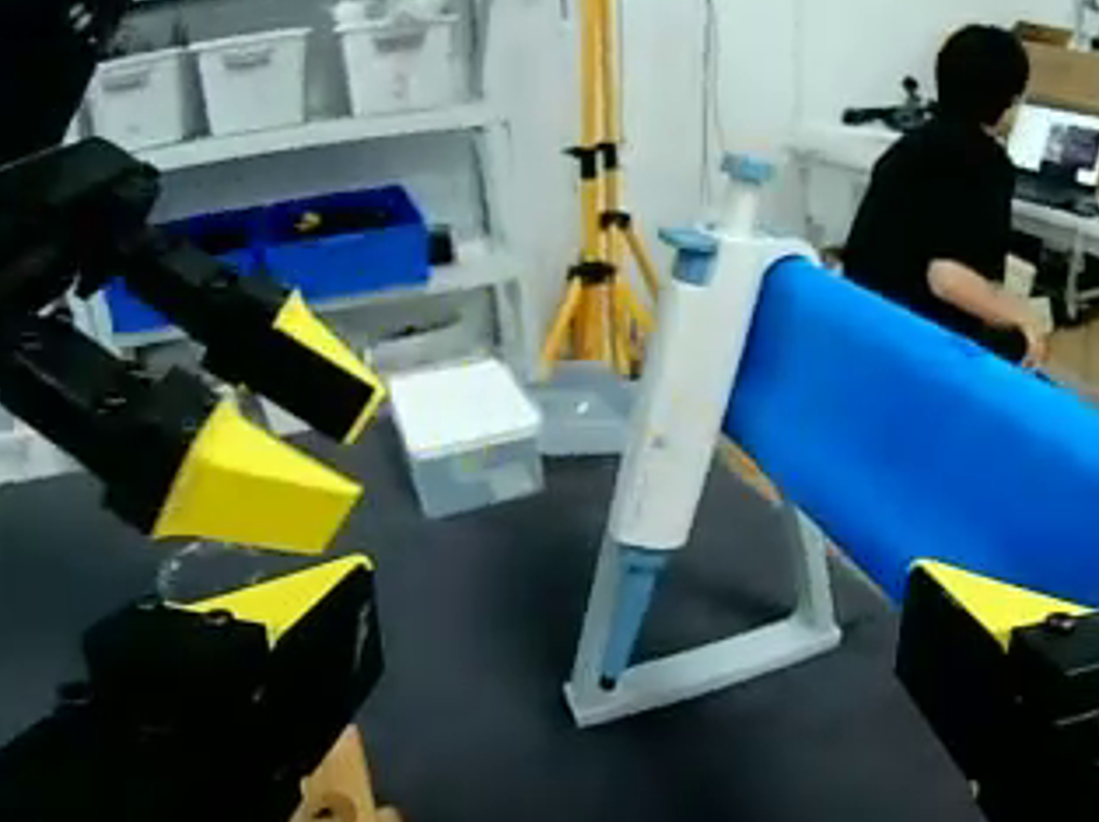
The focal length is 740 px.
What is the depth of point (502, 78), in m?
2.162
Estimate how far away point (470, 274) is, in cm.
189.3
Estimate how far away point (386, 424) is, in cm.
67.9
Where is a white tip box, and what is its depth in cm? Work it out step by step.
Position in the image: (470, 421)
Opposite edges: (406, 451), (538, 416)
Size in pixels = sqrt((538 - 406)^2 + (451 - 416)^2) = 137 px
Real size ≈ 10.5 cm
Distance from the camera = focal length * real size / size in pixels = 740 * 10.5 / 137 = 56.7 cm
